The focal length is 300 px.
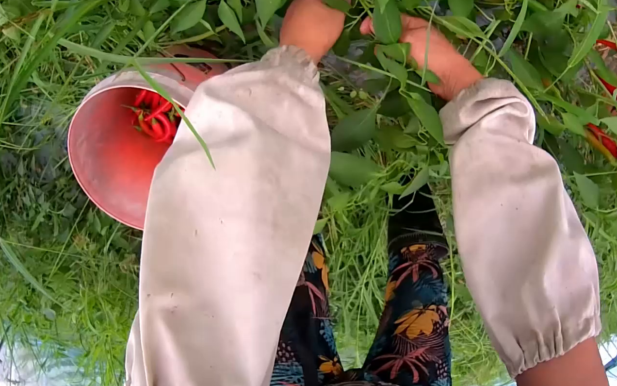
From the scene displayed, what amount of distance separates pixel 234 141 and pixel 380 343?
0.485 m

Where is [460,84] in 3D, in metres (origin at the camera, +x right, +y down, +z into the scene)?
(0.153, -0.115, 0.264)

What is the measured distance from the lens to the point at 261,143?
0.199m

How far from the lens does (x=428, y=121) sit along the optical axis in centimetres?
25.0

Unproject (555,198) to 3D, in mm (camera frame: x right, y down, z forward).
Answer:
(199, 0, 180)

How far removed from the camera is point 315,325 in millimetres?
465

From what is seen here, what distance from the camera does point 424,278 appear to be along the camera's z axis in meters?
0.543

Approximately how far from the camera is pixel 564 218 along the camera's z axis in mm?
172

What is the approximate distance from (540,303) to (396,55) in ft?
0.896

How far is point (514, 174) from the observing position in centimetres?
21.6

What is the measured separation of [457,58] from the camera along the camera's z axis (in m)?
0.260

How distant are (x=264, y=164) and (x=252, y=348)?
0.382ft

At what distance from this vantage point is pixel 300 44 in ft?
0.920

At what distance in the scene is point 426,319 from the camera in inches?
19.42

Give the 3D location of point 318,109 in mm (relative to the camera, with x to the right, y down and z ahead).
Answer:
(8, -75, 263)
